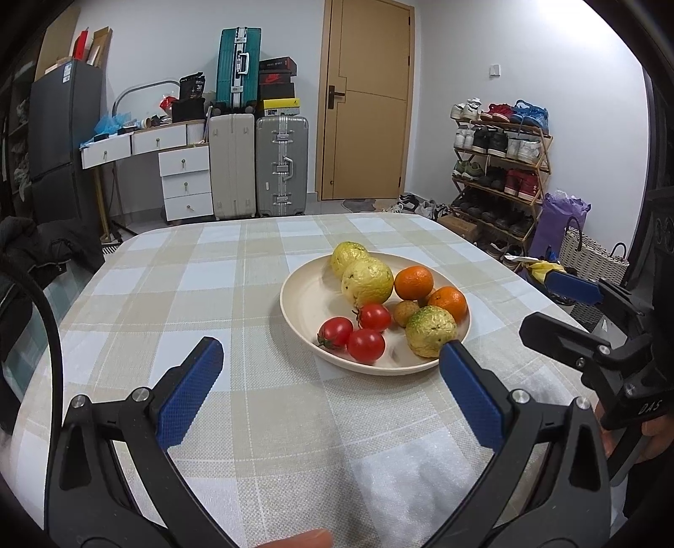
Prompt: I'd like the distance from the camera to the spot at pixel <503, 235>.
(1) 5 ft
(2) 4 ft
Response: 1

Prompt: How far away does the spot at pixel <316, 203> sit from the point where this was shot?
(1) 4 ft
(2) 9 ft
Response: 2

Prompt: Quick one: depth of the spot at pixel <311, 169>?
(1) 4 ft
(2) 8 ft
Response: 2

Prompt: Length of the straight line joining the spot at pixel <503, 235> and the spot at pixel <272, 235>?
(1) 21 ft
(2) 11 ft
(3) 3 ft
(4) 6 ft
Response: 4

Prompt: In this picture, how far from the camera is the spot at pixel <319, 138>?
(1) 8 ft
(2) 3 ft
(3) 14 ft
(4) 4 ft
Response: 1

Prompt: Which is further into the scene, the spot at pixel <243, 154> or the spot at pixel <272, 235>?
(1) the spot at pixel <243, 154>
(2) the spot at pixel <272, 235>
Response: 1

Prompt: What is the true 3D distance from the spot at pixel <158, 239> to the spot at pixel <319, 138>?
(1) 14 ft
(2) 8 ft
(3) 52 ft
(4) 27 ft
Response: 2

